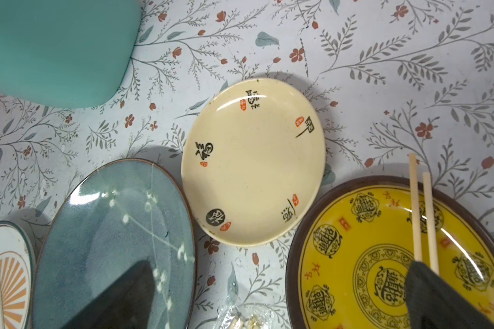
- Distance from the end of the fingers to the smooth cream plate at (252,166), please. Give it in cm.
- Approx. 17.5 centimetres.
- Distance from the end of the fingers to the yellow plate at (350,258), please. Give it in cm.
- Approx. 13.8 centimetres.
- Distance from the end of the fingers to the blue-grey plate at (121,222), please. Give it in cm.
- Approx. 27.4 centimetres.
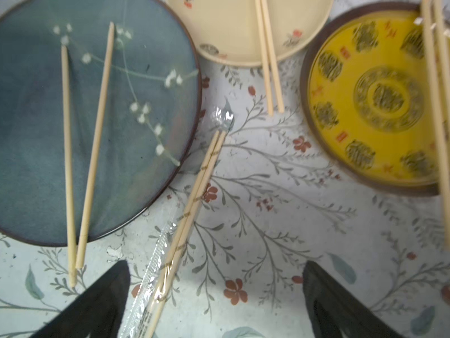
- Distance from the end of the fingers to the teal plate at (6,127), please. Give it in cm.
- Approx. 21.8 centimetres.
